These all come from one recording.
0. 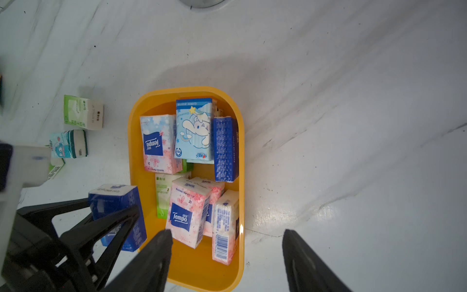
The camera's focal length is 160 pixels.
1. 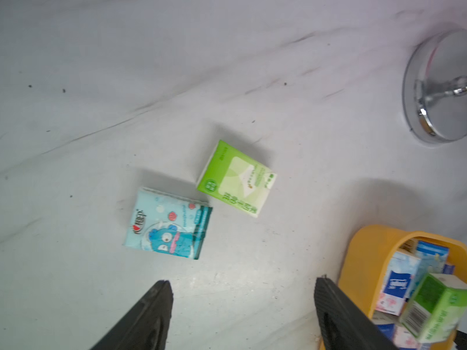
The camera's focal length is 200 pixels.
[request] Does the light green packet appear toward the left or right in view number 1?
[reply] right
